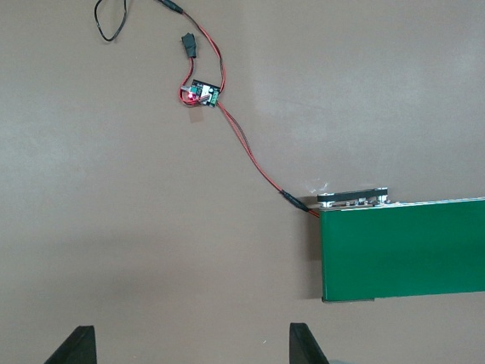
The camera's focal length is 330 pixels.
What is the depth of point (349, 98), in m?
0.562
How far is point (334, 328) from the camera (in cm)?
61.2
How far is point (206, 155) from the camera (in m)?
0.582
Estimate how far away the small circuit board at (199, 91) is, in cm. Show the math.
Physical span ~ 4.9 cm
Edges: (190, 89), (217, 97)
Apparent span = sqrt((217 - 190)**2 + (97 - 89)**2) = 28 px
Depth = focal length * physical span / apparent span = 330 * 4.9 / 28 = 57.8 cm
